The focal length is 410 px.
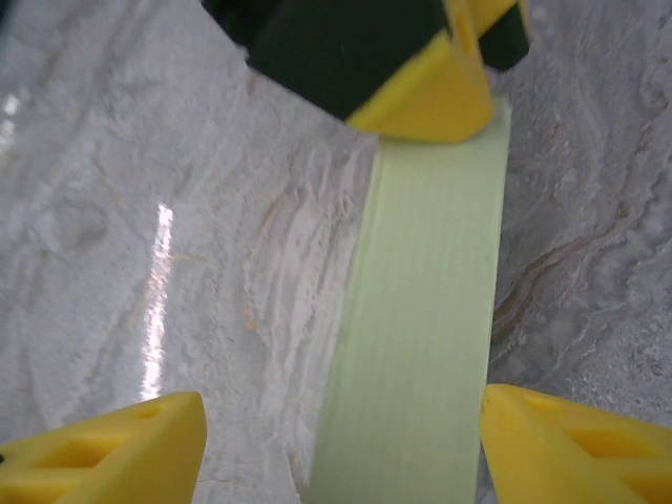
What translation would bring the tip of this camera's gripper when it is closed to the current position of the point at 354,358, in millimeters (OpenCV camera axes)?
(4, -6, 21)

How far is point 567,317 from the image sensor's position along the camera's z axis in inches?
8.39

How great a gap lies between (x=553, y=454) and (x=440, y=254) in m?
0.07

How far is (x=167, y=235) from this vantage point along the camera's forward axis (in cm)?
23.1

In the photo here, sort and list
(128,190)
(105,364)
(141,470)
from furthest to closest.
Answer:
(128,190), (105,364), (141,470)

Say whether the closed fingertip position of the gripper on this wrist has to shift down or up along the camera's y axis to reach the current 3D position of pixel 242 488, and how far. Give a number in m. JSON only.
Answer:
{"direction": "down", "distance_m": 0.075}

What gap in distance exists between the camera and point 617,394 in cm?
20.1

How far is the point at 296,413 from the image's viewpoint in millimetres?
200

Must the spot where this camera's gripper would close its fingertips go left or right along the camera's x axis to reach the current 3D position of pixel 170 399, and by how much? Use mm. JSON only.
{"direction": "left", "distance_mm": 36}

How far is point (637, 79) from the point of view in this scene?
0.26m

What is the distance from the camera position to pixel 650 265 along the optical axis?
0.22 meters

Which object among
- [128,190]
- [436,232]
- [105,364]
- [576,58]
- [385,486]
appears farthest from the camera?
[576,58]

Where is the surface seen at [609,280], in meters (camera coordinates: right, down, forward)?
(0.147, 0.015, 0.219)

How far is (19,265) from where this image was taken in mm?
226

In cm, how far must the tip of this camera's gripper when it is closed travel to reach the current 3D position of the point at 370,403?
1.9

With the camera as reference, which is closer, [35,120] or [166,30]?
[35,120]

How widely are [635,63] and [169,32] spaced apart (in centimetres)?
31.1

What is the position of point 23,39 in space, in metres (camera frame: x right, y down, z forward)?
(-0.215, -0.146, 0.278)

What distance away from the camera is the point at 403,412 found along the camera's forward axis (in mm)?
109

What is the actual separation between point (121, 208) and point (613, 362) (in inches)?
10.99

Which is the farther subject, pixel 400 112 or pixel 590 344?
pixel 590 344

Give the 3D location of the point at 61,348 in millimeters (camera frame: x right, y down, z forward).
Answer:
(-144, 50, 211)

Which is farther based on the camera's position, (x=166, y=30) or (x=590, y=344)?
(x=166, y=30)

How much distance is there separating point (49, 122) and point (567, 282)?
0.32 m

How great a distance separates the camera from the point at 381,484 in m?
0.10

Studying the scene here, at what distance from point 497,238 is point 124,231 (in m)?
0.20

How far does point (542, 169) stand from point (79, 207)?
273 millimetres
